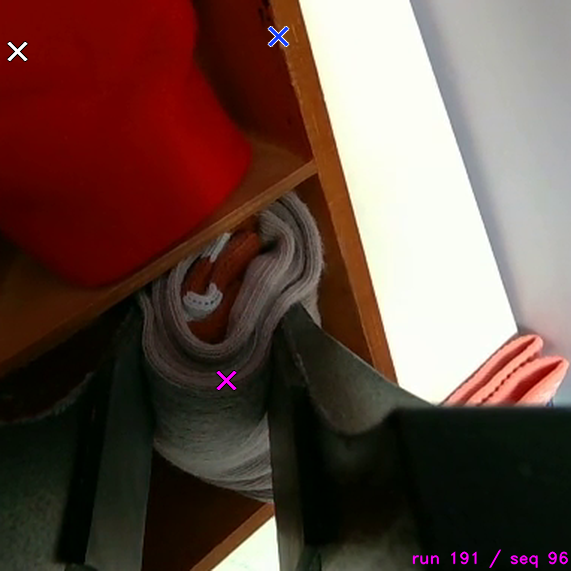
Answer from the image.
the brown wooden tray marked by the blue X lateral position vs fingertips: 0.014 m right
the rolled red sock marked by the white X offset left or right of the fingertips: 0.030 m left
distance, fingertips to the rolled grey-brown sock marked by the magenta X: 0.036 m
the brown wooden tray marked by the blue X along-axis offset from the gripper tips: 0.019 m
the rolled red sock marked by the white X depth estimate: 0.096 m
